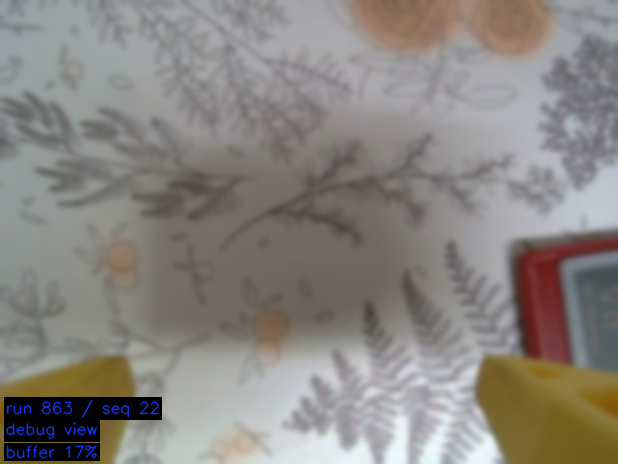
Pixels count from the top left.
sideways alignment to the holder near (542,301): 0.081 m right
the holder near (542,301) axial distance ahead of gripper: 0.041 m
